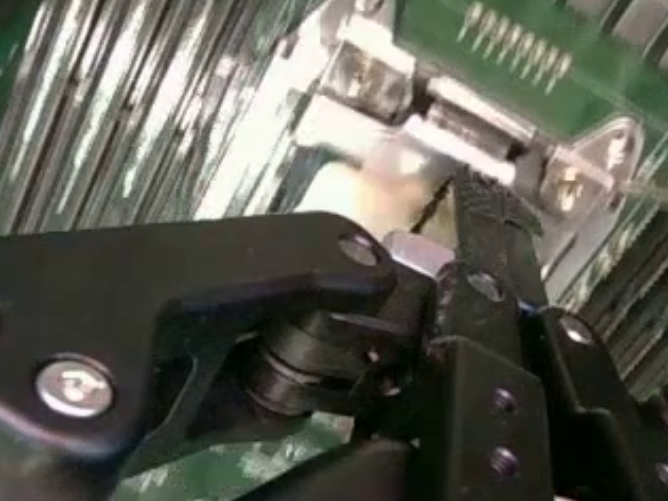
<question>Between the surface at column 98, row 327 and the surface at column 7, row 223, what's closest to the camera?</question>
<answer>the surface at column 98, row 327</answer>
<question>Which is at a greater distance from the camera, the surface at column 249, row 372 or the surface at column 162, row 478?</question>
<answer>the surface at column 162, row 478</answer>
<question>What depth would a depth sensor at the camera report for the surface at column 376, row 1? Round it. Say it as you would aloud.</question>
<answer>fifteen centimetres</answer>
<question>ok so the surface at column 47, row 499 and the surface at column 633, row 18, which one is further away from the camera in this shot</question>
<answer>the surface at column 633, row 18</answer>
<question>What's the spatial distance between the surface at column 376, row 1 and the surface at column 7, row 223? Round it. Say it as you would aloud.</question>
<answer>nine centimetres</answer>
